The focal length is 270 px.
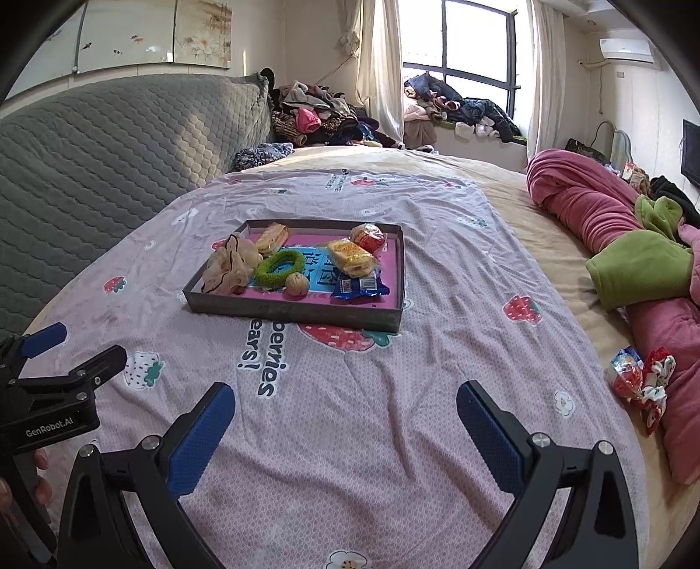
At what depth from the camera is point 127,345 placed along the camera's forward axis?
278 mm

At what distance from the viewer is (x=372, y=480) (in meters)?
0.18

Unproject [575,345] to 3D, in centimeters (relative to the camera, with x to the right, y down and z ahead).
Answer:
(31.4, 5.5, 26.7)

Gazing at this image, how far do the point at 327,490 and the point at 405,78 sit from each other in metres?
3.25

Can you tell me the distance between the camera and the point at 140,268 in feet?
1.39

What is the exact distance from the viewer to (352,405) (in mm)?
232

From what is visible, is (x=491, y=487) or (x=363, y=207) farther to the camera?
(x=363, y=207)

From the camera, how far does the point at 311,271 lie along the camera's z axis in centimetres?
40.7

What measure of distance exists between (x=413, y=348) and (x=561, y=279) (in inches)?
14.98

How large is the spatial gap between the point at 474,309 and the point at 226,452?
33.0 cm

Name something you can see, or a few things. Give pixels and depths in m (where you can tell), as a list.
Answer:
- yellow snack pack (351, 256): 0.341 m
- blue wrapper (358, 286): 0.343 m
- shallow dark tray (289, 310): 0.320 m
- green ring (279, 268)
- red-orange snack (367, 237): 0.393 m
- walnut (298, 284): 0.347 m

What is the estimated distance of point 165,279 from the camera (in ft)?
1.31

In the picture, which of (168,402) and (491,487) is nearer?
(491,487)

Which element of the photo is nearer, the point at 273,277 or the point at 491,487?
the point at 491,487

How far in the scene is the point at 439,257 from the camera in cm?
43.2

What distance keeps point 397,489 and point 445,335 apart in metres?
0.18

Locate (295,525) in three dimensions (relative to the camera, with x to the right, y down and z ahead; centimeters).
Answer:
(-3.8, 16.0, 14.4)

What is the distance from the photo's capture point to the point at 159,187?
0.71m
